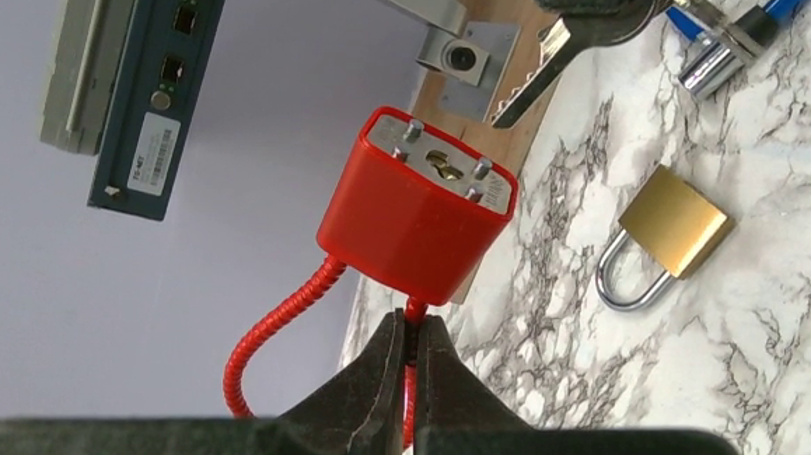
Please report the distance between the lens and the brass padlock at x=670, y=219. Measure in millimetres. 362 mm from the camera.
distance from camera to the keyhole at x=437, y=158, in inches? It's about 4.2 in away.
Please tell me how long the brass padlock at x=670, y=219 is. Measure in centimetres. Roughly 9.9 cm.
